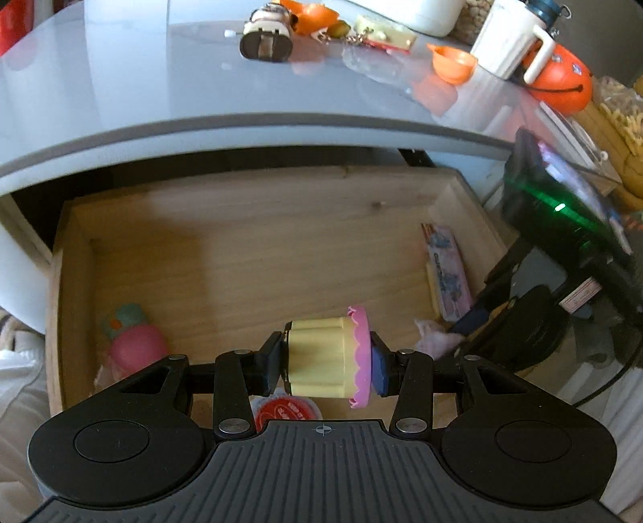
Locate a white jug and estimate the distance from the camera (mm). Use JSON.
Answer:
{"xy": [510, 40], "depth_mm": 282}

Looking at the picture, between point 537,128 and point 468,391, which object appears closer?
point 468,391

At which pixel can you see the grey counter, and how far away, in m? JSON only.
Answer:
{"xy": [160, 81], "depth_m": 0.137}

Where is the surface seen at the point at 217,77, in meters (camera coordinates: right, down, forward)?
(-0.063, -0.112, 0.148)

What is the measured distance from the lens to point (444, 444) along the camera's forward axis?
0.05m

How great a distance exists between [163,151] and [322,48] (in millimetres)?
164

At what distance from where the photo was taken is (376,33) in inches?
7.44

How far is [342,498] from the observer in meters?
0.04

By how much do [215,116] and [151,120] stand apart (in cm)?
3.4

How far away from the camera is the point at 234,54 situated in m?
0.17

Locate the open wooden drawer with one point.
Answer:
(257, 209)

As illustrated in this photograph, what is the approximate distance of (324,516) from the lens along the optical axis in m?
0.04

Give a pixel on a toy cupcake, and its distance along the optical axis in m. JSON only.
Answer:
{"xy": [321, 357], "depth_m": 0.117}

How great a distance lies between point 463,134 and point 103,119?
0.768ft

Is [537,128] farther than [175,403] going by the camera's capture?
Yes

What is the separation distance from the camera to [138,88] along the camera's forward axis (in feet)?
0.43

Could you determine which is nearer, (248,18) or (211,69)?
(211,69)

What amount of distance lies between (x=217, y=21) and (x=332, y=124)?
189mm

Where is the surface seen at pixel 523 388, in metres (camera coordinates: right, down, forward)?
(0.056, 0.035, 0.065)

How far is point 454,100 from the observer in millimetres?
219

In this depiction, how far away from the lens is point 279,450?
0.169 ft

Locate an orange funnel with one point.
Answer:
(451, 62)
